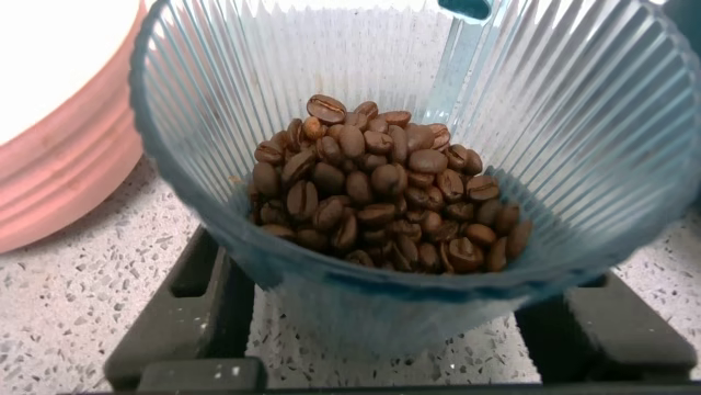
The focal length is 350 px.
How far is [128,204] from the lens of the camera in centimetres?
16.5

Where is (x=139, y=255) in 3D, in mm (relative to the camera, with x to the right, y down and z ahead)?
(-88, 25, 151)

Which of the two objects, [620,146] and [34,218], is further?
[34,218]

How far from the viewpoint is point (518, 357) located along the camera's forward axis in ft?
0.410

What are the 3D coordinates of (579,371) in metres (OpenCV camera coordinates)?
(0.048, 0.036, 0.072)

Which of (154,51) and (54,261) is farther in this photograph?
(54,261)

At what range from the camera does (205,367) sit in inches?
2.39

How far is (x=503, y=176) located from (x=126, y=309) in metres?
0.151

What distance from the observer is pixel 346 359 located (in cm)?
12.7

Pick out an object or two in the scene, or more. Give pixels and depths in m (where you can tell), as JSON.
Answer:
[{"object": "cup", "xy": [328, 89]}, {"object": "pink bowl", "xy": [60, 165], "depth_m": 0.110}, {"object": "solid", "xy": [377, 192], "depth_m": 0.101}]

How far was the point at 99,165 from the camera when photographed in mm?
126

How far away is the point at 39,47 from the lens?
180mm

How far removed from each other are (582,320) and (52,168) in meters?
0.147

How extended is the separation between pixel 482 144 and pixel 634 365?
83mm

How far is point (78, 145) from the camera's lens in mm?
112

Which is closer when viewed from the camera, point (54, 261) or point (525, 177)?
point (525, 177)

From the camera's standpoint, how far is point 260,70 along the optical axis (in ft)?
0.373

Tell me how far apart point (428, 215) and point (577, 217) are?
3.7cm
